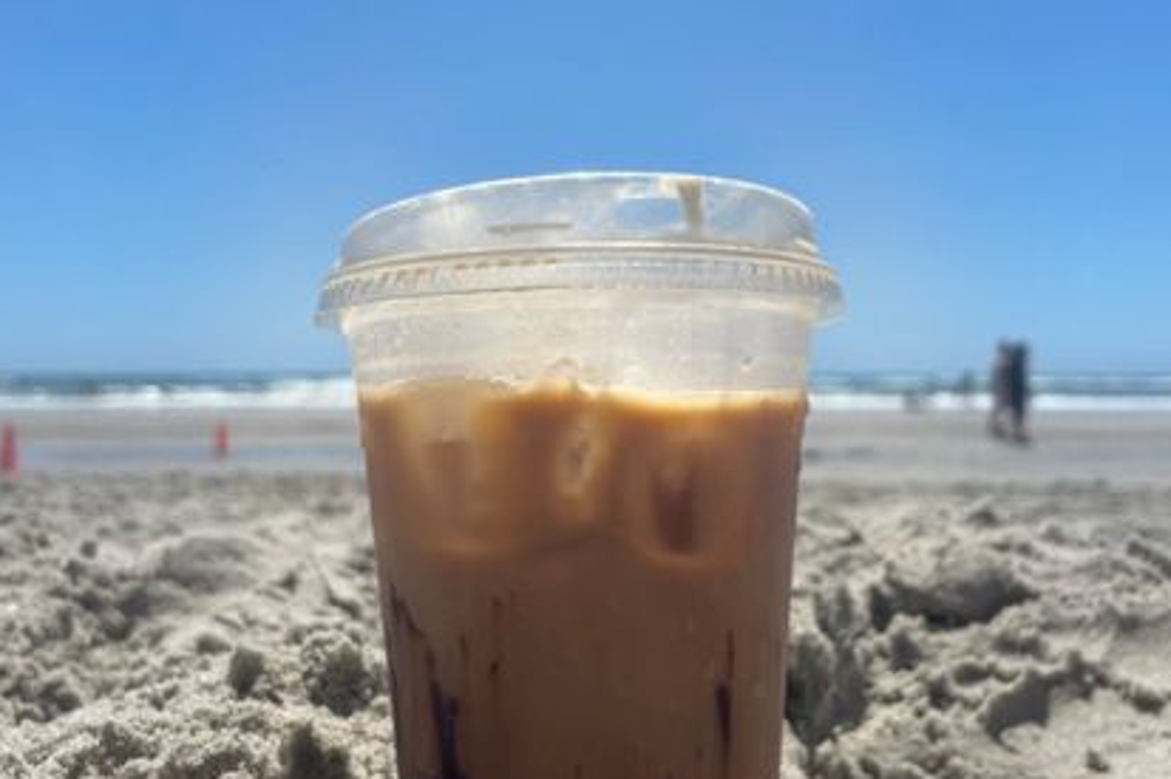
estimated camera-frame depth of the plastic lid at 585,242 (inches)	11.2
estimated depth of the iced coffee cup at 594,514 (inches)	11.1
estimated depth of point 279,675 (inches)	14.7
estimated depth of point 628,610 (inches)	11.1
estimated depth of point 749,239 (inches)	11.6
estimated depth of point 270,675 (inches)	14.6
